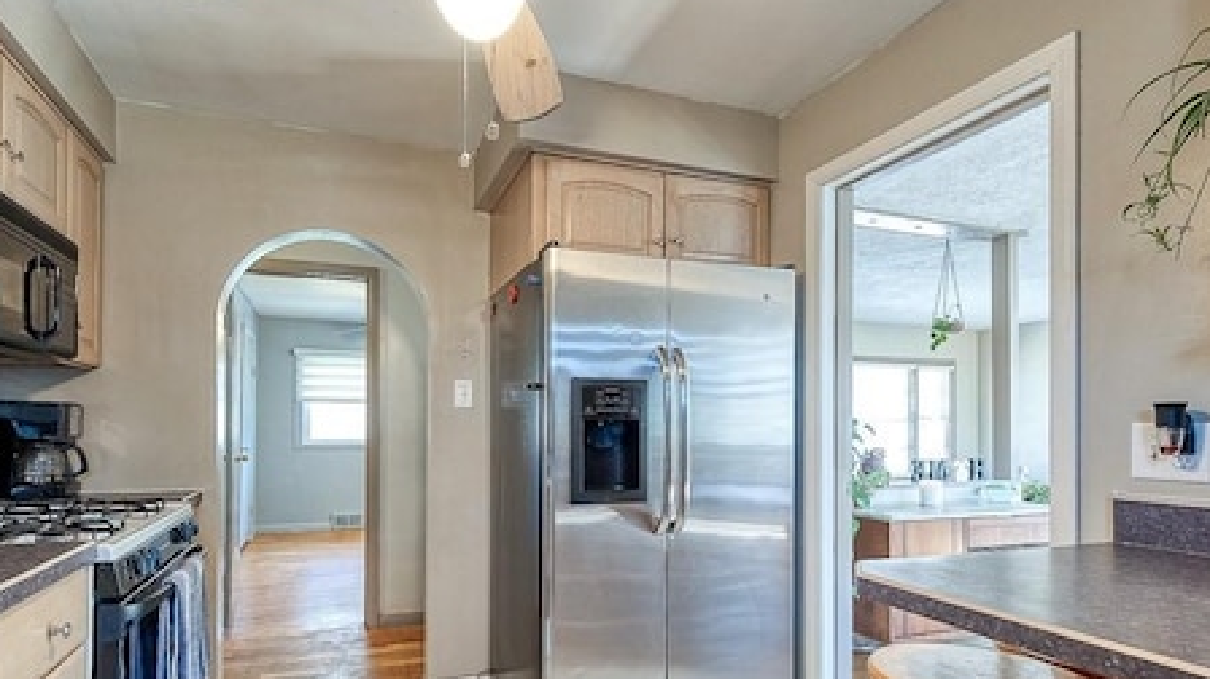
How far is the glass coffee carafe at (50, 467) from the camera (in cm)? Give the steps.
Edges: (12, 467), (89, 467)
Actual size ≈ 25.3 cm
Apparent size = 89 - 12 = 77 px
Focal length ≈ 670 px
Distance from the camera = focal length * actual size / apparent size = 670 * 25.3 / 77 = 220.1 cm
